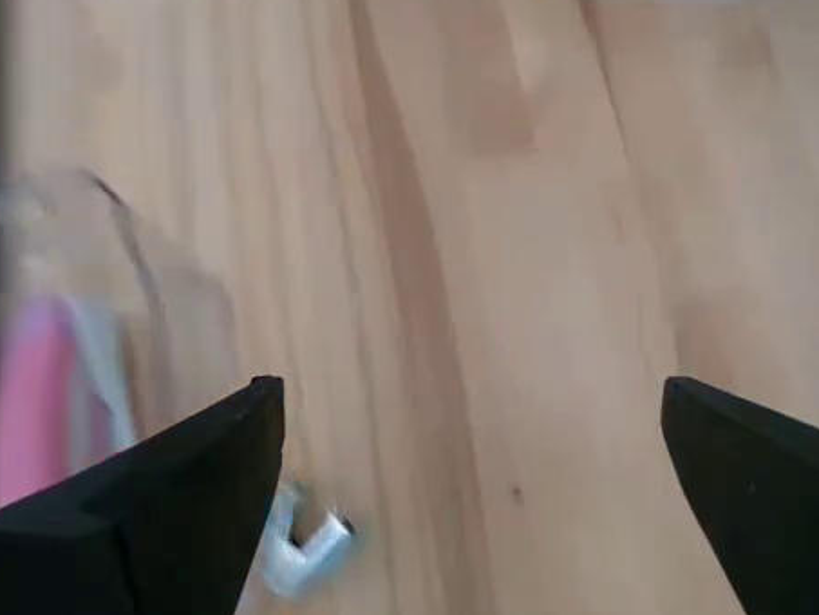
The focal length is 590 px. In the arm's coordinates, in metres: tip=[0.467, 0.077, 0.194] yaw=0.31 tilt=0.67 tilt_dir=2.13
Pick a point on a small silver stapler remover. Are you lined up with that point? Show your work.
Small silver stapler remover: at (306, 563)
Going straight down, the gripper lands at: (525, 456)
Error right in the image: about -0.106 m
Error up in the image: about -0.050 m
Image right, in the arm's axes = (cos(yaw), sin(yaw)) = (cos(0.31), sin(0.31)) = (0.952, 0.305)
Image up, in the arm's axes = (-sin(yaw), cos(yaw)) = (-0.305, 0.952)
Move = error right * image right + error up * image up = -0.106 * (0.952, 0.305) + (-0.050) * (-0.305, 0.952) = (-0.086, -0.080) m
Goal = tip + move = (0.467, 0.077) + (-0.086, -0.080) = (0.381, -0.003) m
Length of the move = sqrt((-0.086)^2 + (-0.080)^2) = 0.117 m
Lined up (within 0.02 m)? 0.117 >= 0.02, so no
